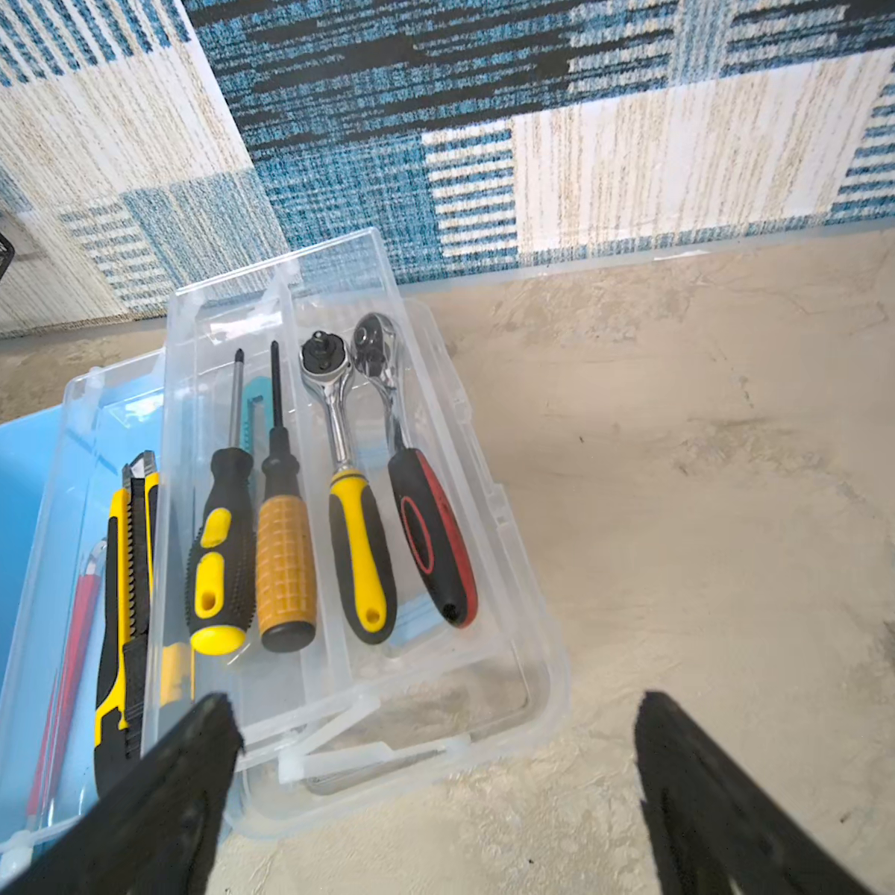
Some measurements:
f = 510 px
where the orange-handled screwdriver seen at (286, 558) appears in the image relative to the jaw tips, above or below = Above
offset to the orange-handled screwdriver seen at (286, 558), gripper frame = Left: 5cm, down: 3cm, forward: 9cm
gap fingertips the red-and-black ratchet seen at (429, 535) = 9cm
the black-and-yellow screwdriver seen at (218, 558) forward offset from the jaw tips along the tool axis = 9cm
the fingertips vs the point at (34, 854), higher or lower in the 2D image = Higher
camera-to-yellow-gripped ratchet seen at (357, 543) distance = 19cm
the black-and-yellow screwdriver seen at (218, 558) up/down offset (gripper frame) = Down: 4cm
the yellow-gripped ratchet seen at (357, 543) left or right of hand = Left
